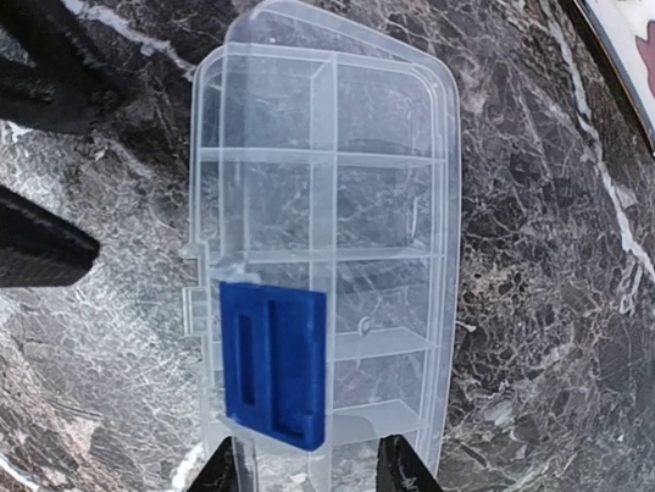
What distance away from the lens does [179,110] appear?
0.378ft

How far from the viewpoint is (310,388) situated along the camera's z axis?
0.072 metres

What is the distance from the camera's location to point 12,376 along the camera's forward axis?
0.116 meters

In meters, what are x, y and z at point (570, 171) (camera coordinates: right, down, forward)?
(0.087, -0.026, 0.131)

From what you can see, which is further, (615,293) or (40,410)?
(615,293)

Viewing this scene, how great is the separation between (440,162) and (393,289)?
4.2 centimetres

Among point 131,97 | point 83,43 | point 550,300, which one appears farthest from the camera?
point 550,300

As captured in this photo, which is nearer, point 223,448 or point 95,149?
point 223,448

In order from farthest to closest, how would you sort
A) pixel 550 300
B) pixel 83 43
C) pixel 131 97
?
pixel 550 300 > pixel 131 97 > pixel 83 43

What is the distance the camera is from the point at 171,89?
114mm

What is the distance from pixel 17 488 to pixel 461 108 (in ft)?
0.733

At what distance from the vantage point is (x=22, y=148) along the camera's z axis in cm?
11.0

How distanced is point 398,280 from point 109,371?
9.8 centimetres

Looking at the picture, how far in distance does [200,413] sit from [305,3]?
13.5cm

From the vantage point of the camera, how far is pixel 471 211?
0.128 metres

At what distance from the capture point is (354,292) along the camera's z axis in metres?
0.122

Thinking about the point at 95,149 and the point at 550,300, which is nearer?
the point at 95,149

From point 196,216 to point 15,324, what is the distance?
78 mm

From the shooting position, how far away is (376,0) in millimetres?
118

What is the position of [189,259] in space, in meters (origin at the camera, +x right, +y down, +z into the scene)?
(-0.041, 0.004, 0.120)

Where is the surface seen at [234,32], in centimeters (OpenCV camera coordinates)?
(-2.8, -6.5, 11.4)

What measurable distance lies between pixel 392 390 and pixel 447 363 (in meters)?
0.021

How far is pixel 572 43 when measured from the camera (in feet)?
0.417
